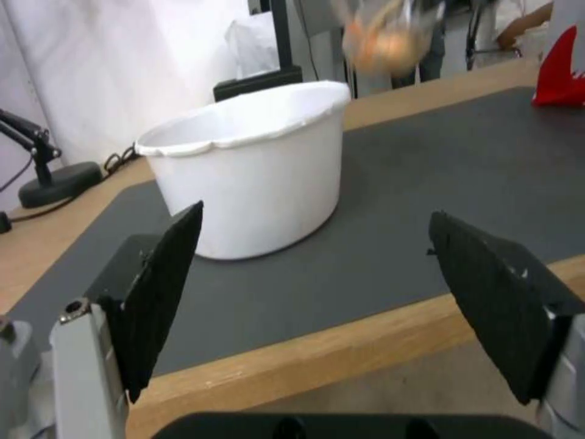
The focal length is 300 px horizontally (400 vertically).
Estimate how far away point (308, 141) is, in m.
0.24
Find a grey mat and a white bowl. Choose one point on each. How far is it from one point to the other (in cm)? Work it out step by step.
Grey mat: at (427, 183), depth ≈ 32.8 cm
White bowl: at (256, 177), depth ≈ 23.6 cm
Gap across the image ≈ 17.9 cm
Depth gap = 32.8 − 23.6 = 9.2 cm
Total distance = √(gap across the image² + depth gap²) = √(17.9² + 9.2²) = 20.1 cm
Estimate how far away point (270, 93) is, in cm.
41.3
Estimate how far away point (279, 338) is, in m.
0.20
